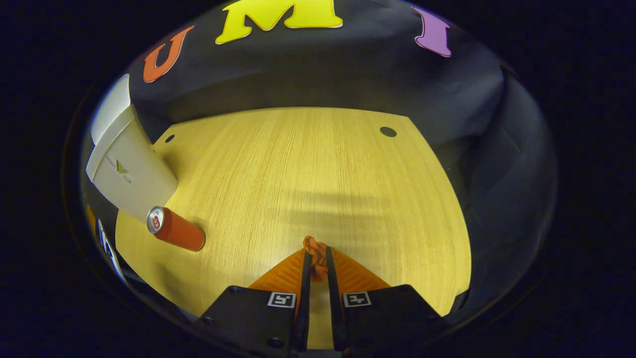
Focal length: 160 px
The wooden table at (308, 169) is at a depth of 33.3cm.
The point at (284, 221) is at a depth of 26.2cm.
The point at (444, 177) is at a depth of 33.1cm.
The point at (394, 142) is at a depth of 39.7cm.
The point at (269, 279) is at a depth of 8.5cm.
